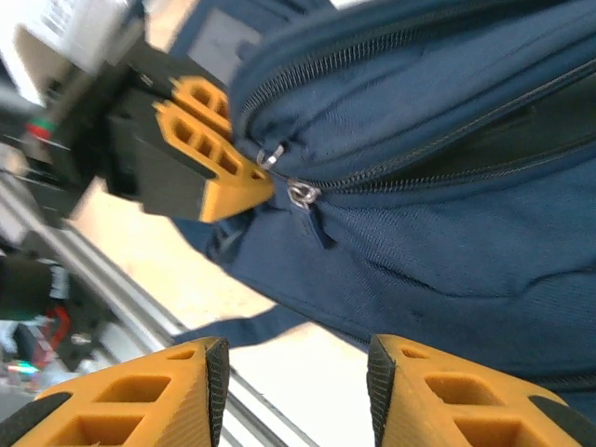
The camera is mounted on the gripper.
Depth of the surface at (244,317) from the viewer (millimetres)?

About 297 millimetres.

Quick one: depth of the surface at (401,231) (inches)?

Depth: 5 inches.

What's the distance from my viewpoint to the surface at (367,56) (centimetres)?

12 centimetres.

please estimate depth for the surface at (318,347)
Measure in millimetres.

The camera is 265 millimetres from the surface at (318,347).

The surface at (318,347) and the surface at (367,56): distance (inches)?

Around 8 inches.

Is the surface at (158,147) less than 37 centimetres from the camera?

Yes

